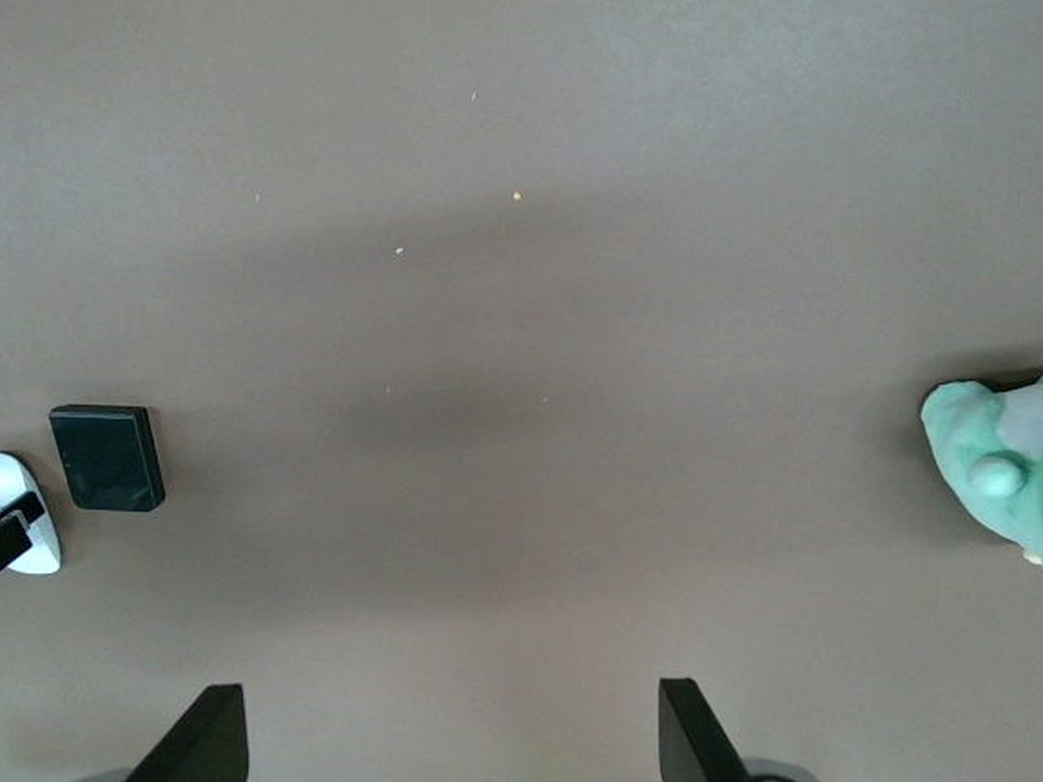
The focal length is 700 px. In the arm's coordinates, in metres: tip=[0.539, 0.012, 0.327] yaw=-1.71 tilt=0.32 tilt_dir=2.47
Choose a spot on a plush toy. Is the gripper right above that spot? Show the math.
Plush toy: pixel (1000, 443)
Where the gripper would land: (559, 342)
Error right in the image: about 0.241 m
Error up in the image: about -0.030 m
Image right, in the arm's axes = (cos(yaw), sin(yaw)) = (cos(-1.71), sin(-1.71)) = (-0.139, -0.990)
Image up, in the arm's axes = (-sin(yaw), cos(yaw)) = (0.990, -0.139)
Move = error right * image right + error up * image up = 0.241 * (-0.139, -0.990) + (-0.030) * (0.990, -0.139) = (-0.063, -0.234) m
New position = tip + move = (0.539, 0.012) + (-0.063, -0.234) = (0.476, -0.222) m
Distance to move = sqrt((-0.063)^2 + (-0.234)^2) = 0.242 m
Lined up (within 0.02 m)? 0.242 >= 0.02, so no
